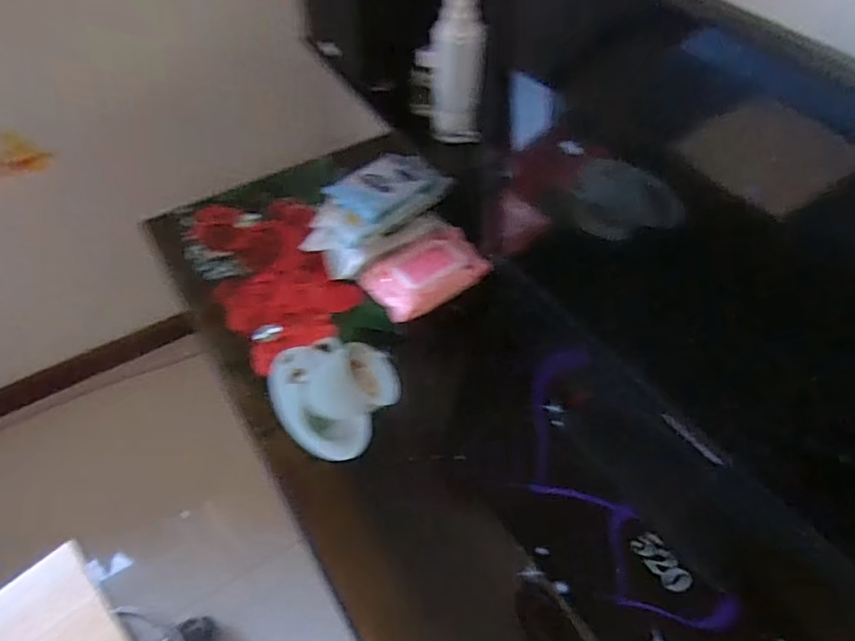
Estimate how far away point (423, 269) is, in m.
0.781
